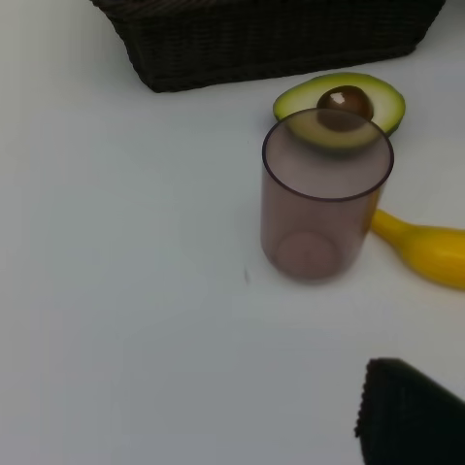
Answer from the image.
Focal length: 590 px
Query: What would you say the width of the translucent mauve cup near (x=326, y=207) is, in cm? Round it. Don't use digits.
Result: Six centimetres.
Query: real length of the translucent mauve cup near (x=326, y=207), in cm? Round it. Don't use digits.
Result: Ten centimetres.
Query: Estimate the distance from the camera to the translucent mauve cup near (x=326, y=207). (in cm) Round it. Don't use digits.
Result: Thirty centimetres.
